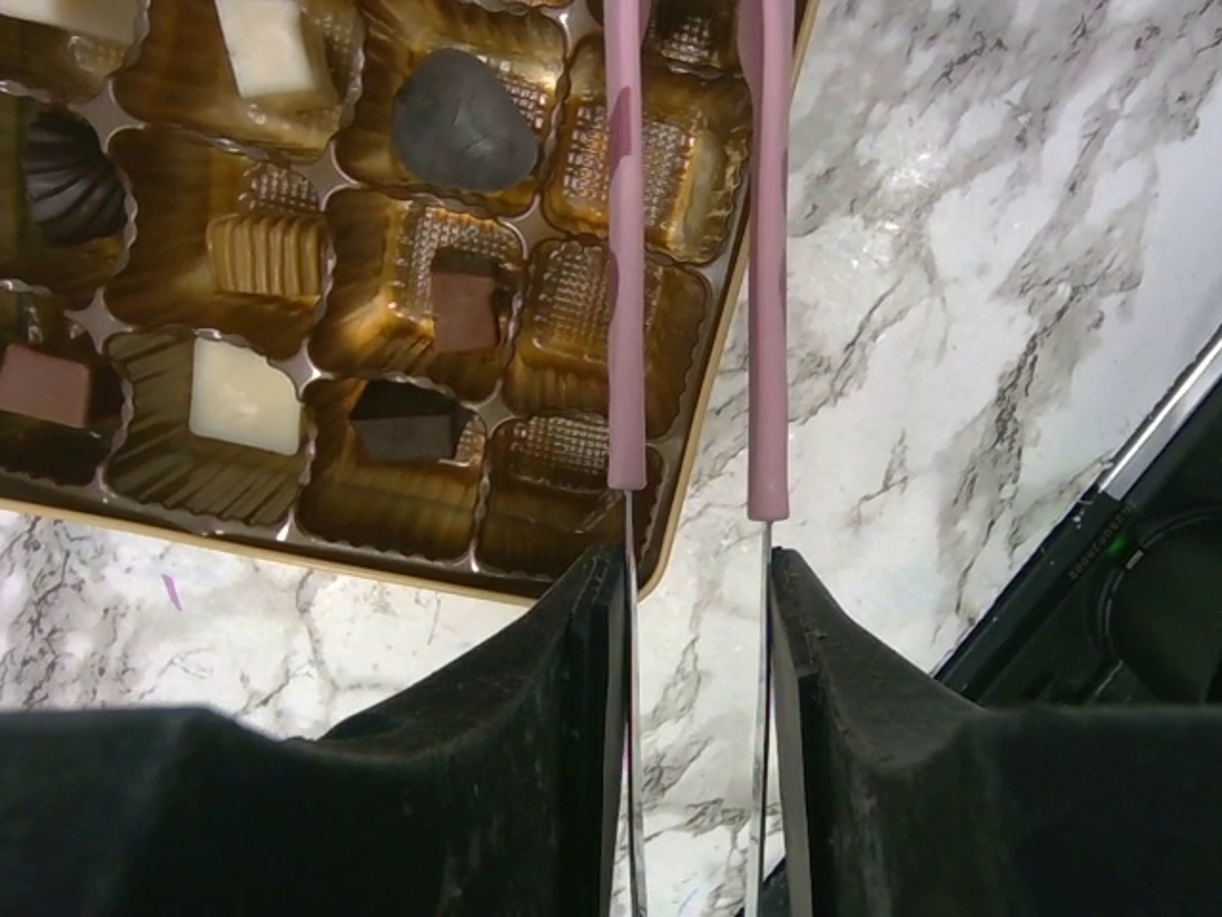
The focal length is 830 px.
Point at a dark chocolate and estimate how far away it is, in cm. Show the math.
Position in the image: (464, 132)
Edge pixels: (406, 165), (508, 94)
Size in the image = sqrt((508 - 406)^2 + (165 - 94)^2) = 124 px
Physical size ≈ 3.0 cm
Depth = focal length * physical size / size in the image = 830 * 3.0 / 124 = 20.1 cm
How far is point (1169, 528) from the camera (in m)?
0.271
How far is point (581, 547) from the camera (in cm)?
23.1
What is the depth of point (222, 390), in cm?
21.5
